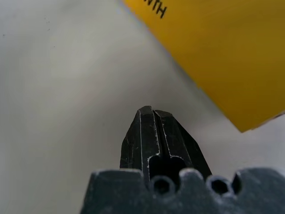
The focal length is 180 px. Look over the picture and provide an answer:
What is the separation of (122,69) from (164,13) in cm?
4.1

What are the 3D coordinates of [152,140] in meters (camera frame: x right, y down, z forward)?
(0.004, 0.012, 0.065)

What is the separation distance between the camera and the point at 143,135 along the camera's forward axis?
6.7 cm

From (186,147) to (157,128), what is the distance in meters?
0.013

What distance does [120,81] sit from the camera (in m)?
0.112

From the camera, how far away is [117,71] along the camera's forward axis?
0.377 ft

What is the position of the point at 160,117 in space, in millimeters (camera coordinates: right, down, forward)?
(9, 5, 76)

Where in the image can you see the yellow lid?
[231, 58]

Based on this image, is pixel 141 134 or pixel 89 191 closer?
pixel 89 191

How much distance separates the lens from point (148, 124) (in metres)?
0.071

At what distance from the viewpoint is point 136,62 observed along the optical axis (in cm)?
11.4

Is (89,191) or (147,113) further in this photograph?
(147,113)

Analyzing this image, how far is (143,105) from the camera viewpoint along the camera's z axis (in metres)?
0.104

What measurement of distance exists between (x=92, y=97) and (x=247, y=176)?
0.300 feet

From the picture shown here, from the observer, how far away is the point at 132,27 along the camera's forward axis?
4.73 inches

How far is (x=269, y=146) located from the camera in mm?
82
